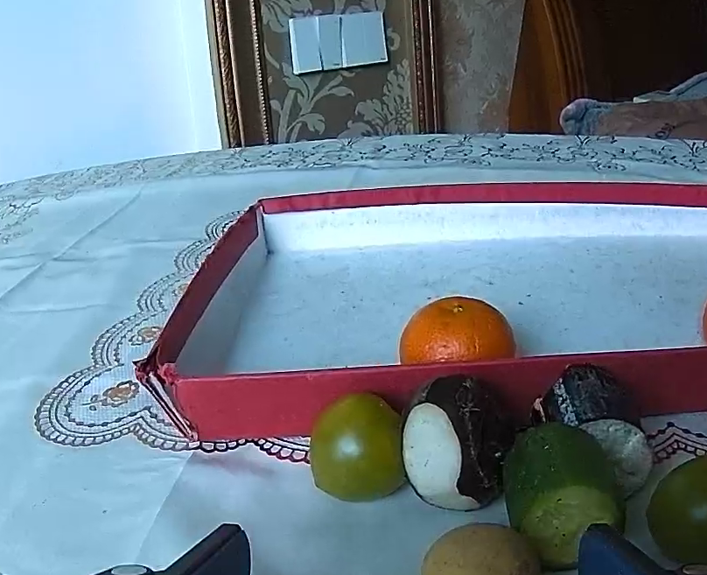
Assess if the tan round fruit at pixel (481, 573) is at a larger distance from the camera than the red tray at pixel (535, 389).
No.

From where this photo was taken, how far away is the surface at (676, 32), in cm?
About 145.4 cm.

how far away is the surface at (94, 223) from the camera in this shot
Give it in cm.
About 52.2 cm.

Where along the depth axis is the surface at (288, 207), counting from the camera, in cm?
About 39.2 cm.

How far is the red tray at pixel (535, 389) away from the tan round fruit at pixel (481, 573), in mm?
About 79 mm.

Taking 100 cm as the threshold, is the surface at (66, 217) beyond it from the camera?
No.

